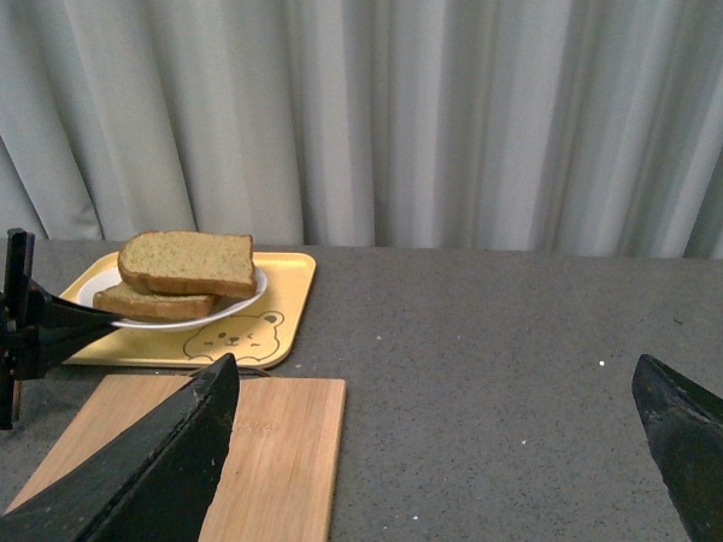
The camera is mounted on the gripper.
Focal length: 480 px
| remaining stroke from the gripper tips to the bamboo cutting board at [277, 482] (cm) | 15.4 |
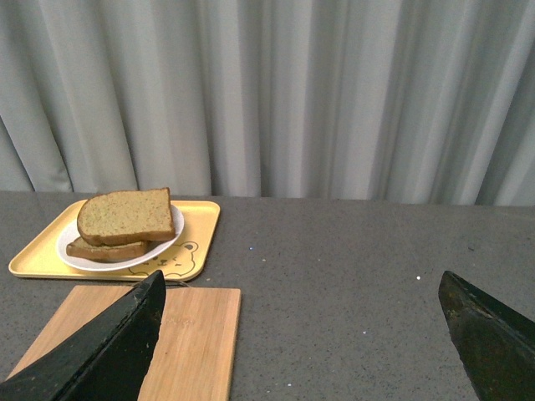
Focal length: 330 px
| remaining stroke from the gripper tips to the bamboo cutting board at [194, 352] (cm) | 16.2 |
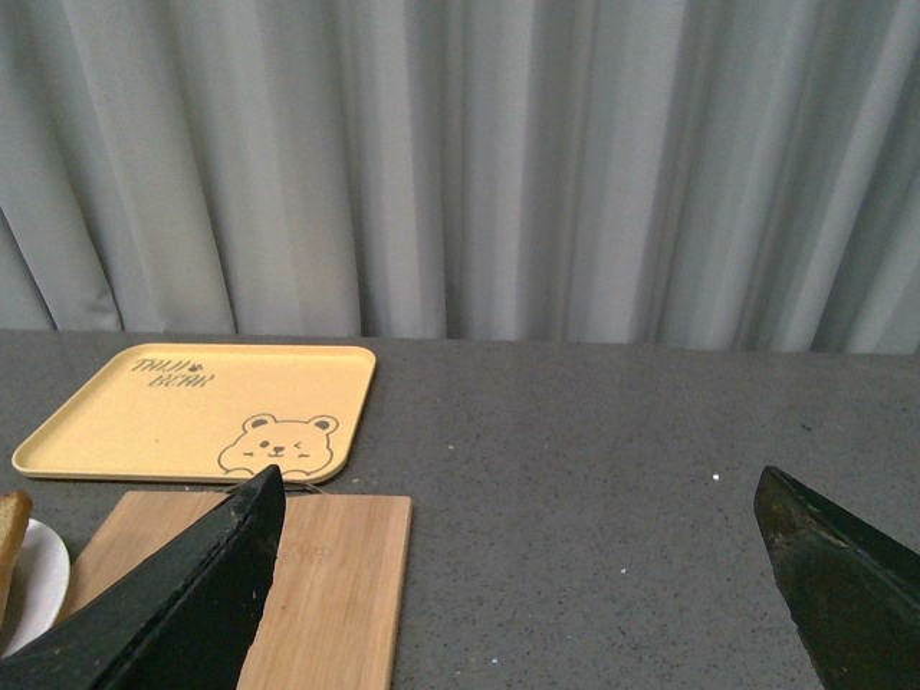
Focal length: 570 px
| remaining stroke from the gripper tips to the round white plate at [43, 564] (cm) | 19.4 |
